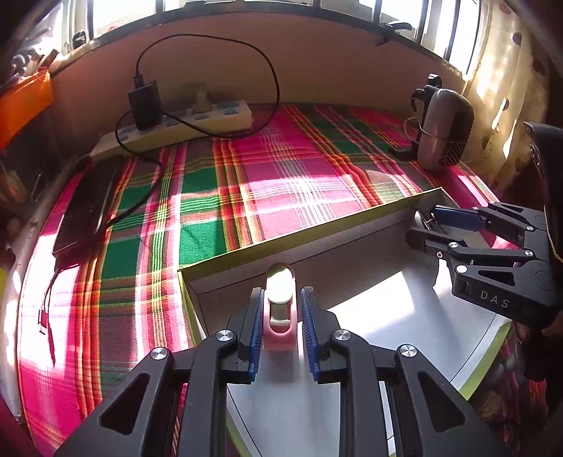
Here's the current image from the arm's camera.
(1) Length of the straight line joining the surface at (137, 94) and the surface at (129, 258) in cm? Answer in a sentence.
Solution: Between the surface at (137, 94) and the surface at (129, 258), the distance is 23.0 centimeters.
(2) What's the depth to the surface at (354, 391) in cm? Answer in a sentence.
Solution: Measured from the camera, the surface at (354, 391) is 4.9 centimeters away.
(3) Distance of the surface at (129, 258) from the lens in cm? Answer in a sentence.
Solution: The distance between the lens and the surface at (129, 258) is 14.5 centimeters.
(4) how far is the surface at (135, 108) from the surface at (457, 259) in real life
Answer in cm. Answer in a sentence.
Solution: In the real scene, the surface at (457, 259) and the surface at (135, 108) are separated by 38.9 centimeters, point to point.
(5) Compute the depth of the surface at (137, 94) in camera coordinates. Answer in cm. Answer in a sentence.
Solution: From where the picture was taken, the surface at (137, 94) is about 19.6 centimeters away.
